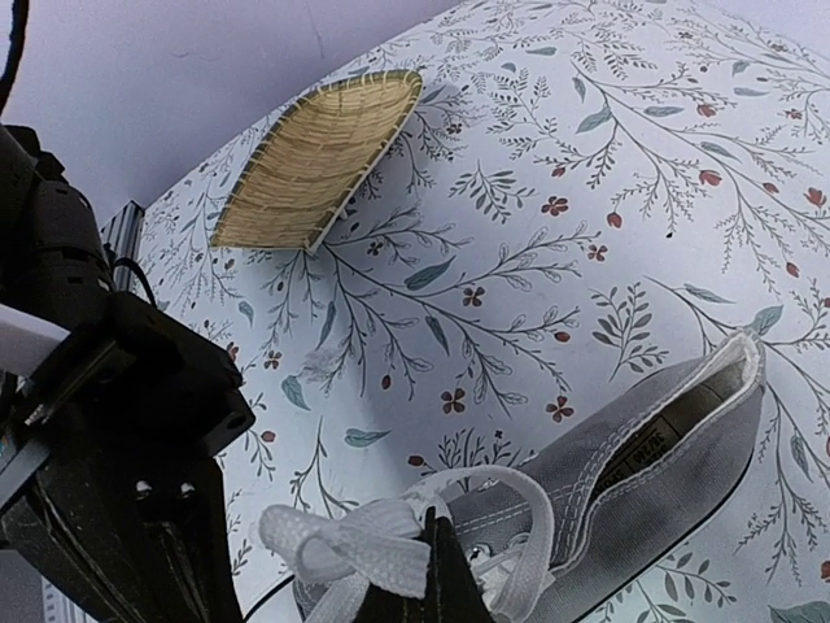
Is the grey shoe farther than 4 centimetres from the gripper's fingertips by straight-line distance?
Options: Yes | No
Yes
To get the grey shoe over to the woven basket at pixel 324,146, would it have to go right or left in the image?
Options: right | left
left
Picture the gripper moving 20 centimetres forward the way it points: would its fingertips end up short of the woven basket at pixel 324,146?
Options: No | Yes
Yes
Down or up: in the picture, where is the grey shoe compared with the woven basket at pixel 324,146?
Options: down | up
down
